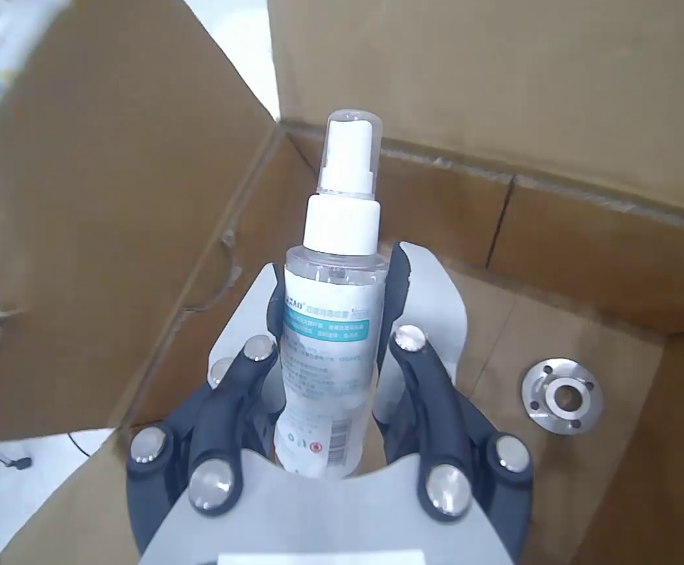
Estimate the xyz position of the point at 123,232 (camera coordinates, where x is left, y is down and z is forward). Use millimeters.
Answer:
(112, -25, 155)

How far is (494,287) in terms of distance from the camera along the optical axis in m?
0.28

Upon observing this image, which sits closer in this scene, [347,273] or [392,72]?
[347,273]

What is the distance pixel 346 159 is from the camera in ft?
0.35

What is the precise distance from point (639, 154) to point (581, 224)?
0.144ft

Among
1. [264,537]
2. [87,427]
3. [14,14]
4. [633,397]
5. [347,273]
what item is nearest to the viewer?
[264,537]

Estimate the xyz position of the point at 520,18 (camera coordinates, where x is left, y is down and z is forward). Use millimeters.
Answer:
(-68, -101, 112)

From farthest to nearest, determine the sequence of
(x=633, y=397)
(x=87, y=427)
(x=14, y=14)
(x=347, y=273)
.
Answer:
(x=14, y=14) > (x=633, y=397) > (x=87, y=427) > (x=347, y=273)

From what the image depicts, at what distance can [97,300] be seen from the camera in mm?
157

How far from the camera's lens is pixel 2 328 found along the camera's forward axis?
0.409 ft

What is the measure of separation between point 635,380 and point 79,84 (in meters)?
0.38

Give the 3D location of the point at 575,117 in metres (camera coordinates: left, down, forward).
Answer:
(-0.094, -0.066, 0.121)

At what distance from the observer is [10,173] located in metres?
0.11

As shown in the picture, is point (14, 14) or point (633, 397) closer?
point (633, 397)

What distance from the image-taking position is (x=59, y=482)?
1179 mm

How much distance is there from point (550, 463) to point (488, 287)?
14.4 centimetres

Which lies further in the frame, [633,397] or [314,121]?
[633,397]

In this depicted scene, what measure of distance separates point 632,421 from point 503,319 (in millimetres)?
115

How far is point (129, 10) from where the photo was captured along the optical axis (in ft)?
0.40

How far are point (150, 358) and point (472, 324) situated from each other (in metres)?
0.25

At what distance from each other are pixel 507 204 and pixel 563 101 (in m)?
0.06

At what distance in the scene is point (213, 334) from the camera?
0.756 feet

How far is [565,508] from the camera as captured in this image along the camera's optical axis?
22.6 cm
